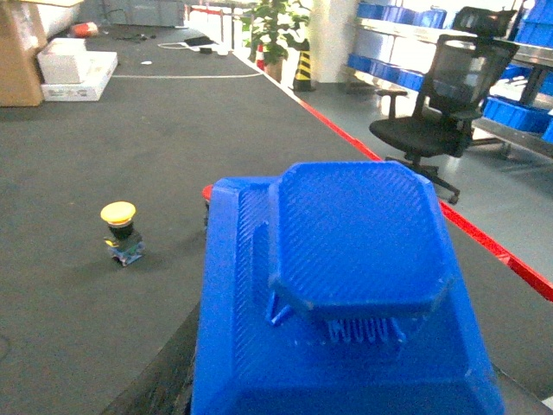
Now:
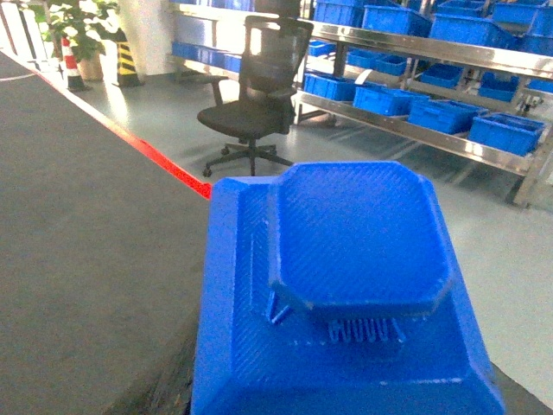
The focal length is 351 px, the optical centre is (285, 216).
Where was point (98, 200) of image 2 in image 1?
hidden
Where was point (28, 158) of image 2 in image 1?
[272, 142]
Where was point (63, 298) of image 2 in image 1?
hidden
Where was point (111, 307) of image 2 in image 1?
hidden
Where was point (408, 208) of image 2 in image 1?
on the gripper
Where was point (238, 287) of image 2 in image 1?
moved
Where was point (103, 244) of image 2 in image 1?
hidden
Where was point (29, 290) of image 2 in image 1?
hidden
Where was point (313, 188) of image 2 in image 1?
moved
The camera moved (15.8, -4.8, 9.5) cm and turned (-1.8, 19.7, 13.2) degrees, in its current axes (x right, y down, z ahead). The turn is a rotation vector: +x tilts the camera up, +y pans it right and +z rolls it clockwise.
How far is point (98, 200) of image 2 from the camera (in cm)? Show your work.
Same point in image 1: hidden, so can't triangulate
Estimated depth ≈ 59.8 cm
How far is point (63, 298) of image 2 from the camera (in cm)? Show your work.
Same point in image 1: hidden, so can't triangulate
Estimated depth ≈ 40.6 cm
